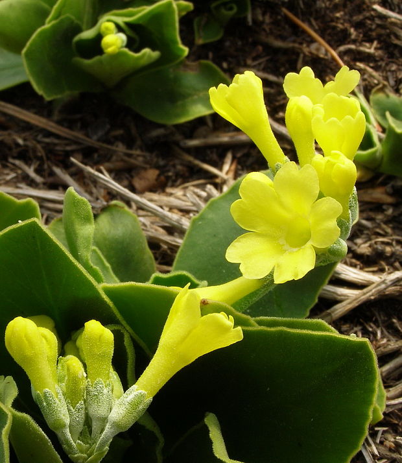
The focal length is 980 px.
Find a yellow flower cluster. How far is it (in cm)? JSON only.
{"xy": [293, 189], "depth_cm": 14.3}
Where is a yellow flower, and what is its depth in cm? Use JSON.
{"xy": [282, 223], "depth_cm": 14.8}
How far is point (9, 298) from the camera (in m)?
0.154
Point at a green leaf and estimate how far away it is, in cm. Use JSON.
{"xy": [225, 272], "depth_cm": 18.0}
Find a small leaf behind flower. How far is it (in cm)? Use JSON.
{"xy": [172, 92], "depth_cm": 22.3}
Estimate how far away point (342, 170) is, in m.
0.145
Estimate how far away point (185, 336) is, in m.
0.137
